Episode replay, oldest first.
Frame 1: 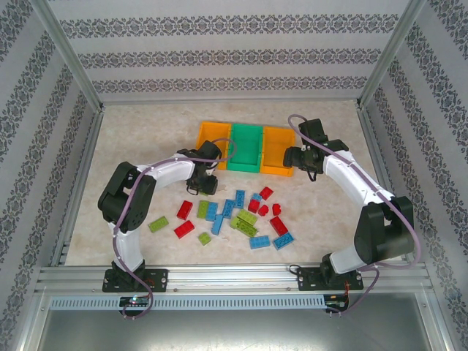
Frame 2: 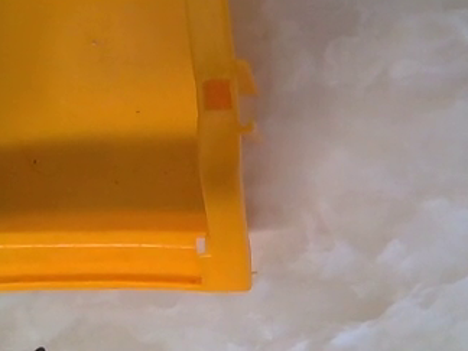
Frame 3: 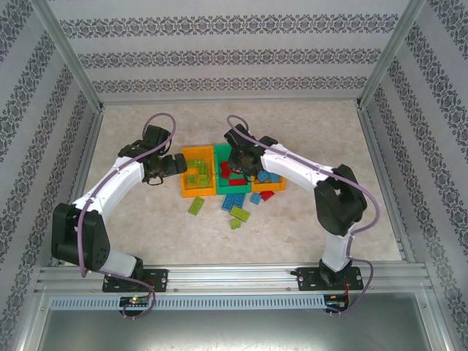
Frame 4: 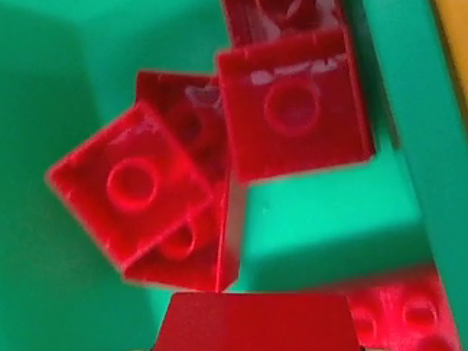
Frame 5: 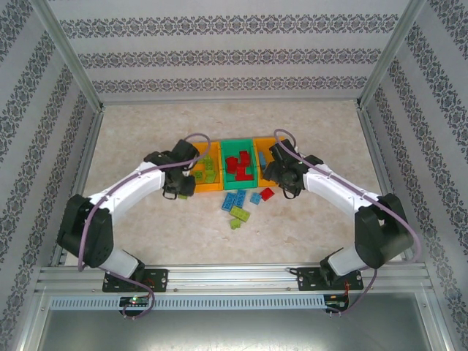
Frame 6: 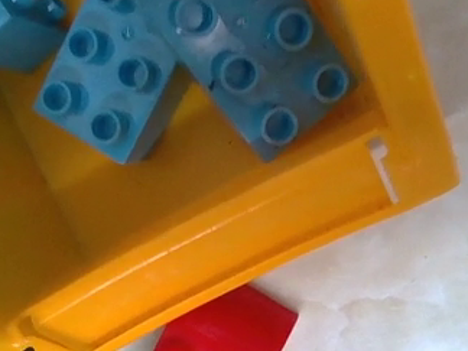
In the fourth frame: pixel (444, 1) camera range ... 96 millimeters
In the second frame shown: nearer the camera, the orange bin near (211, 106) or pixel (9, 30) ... the orange bin near (211, 106)
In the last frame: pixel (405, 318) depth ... 164 millimeters
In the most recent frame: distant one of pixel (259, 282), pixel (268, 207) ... pixel (259, 282)
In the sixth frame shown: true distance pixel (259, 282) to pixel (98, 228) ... 54 millimeters
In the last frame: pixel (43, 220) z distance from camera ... 173 millimeters
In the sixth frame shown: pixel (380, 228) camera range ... 163 millimeters
